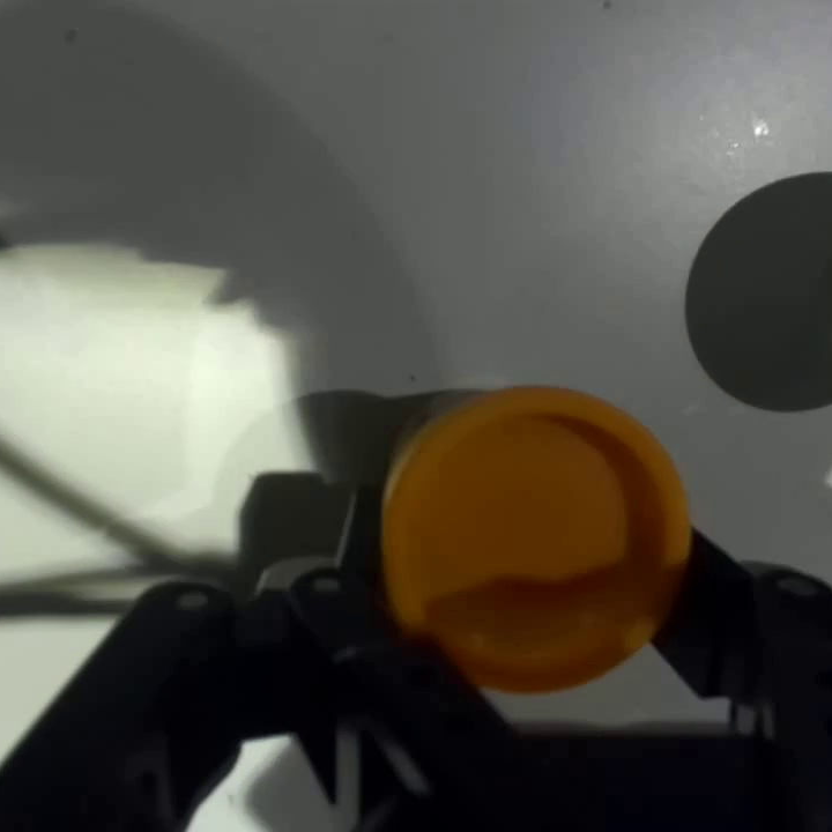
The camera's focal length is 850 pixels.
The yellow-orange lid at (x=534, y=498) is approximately 5.1 cm in width.
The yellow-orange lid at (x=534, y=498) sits 14.5 cm from the camera.
